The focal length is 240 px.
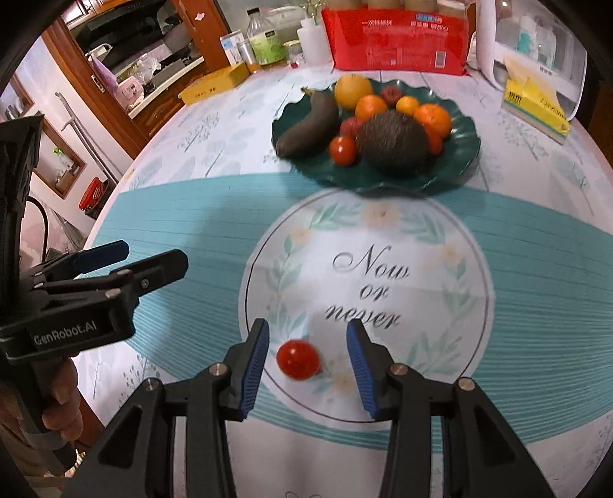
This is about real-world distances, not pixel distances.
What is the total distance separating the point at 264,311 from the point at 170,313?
10.4 cm

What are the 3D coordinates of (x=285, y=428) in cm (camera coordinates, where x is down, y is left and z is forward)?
(11.7, 1.6, 13.6)

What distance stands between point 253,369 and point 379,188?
0.185 m

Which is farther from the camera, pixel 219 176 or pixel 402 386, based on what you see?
pixel 219 176

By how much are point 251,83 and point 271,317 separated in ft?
1.808

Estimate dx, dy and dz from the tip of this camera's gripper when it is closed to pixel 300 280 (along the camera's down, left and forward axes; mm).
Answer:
(-23, 7, 53)

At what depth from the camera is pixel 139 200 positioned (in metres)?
0.311

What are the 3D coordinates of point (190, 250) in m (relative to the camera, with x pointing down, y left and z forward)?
(-0.014, 0.124, 0.226)

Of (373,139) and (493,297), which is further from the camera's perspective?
(373,139)

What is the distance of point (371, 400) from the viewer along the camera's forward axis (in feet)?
0.231

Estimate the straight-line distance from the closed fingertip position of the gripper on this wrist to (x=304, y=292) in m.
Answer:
0.050

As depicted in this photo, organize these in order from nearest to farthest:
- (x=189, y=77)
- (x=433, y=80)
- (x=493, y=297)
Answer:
(x=493, y=297) → (x=433, y=80) → (x=189, y=77)

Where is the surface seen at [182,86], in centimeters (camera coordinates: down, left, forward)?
(-122.3, 86.1, 109.0)

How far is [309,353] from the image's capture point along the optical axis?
138 millimetres

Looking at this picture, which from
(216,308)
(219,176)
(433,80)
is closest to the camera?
(216,308)

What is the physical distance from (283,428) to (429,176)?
236mm

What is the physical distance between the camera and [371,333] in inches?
6.00

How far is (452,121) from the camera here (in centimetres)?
20.3

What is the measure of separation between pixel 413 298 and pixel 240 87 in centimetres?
58.1

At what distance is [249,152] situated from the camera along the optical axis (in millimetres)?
276

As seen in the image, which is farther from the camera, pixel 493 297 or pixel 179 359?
pixel 179 359

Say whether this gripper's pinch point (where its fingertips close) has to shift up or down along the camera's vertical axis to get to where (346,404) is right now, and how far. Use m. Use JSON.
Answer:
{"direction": "down", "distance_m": 0.058}

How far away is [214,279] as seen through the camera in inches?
7.96

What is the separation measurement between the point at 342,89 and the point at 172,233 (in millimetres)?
275

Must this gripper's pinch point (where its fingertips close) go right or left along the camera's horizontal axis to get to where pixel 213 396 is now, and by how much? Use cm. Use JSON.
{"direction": "left", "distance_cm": 3.1}

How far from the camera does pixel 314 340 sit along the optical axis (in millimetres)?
160

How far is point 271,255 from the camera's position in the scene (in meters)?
0.198
